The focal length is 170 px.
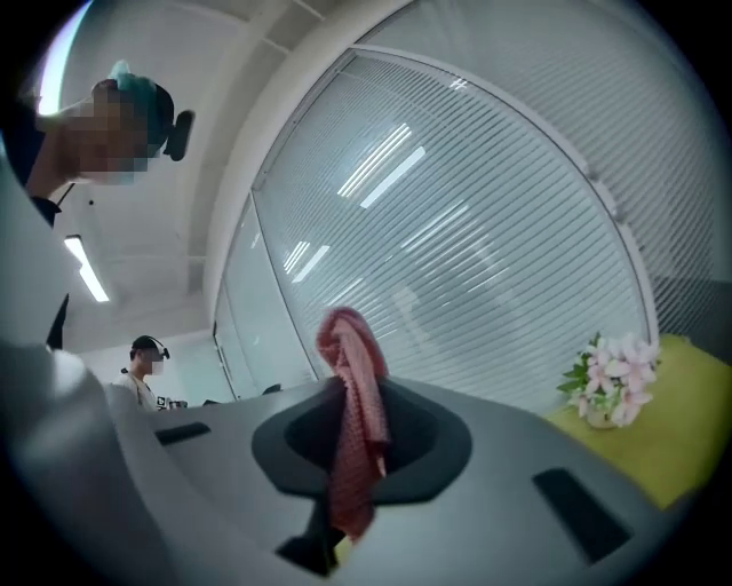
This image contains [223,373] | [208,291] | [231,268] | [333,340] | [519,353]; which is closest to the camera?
[333,340]

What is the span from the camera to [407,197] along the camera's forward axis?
428 millimetres

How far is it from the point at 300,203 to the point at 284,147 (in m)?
0.459

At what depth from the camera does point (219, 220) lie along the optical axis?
153.5 cm

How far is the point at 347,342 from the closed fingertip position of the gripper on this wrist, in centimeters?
2.3

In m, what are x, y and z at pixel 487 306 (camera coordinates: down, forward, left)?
(0.038, 0.351, -0.281)

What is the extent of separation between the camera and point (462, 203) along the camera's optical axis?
35.4 cm

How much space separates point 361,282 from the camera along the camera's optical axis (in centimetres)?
54.2

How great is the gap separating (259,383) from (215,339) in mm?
2522

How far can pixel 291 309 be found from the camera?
2.595 ft

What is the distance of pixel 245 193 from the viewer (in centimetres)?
102.7

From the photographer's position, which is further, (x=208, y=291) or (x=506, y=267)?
(x=208, y=291)

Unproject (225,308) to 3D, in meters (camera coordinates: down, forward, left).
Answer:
(0.209, 1.627, 1.575)

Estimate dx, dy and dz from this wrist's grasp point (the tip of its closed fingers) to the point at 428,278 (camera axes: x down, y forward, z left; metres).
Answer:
(-0.082, 0.320, -0.166)

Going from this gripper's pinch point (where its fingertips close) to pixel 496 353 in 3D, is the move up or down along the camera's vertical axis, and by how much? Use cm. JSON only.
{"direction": "down", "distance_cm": 9.9}

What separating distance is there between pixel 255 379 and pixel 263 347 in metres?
0.549

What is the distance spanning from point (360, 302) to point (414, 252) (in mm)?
232

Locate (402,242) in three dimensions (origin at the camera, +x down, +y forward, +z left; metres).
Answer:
(-0.130, 0.454, -0.097)

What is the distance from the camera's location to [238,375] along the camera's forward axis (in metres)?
1.721

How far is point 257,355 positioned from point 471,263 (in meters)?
1.422

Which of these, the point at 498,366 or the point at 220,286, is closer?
the point at 498,366

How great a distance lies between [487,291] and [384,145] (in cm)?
50.6

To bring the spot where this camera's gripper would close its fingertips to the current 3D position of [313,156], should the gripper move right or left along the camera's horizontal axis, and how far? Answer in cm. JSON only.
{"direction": "left", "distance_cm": 21.7}

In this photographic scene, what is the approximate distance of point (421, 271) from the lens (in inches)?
17.10

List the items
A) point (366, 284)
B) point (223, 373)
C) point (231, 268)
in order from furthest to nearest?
point (223, 373) > point (231, 268) > point (366, 284)

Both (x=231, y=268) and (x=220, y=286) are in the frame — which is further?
(x=220, y=286)

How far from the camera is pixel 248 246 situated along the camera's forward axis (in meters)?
1.043
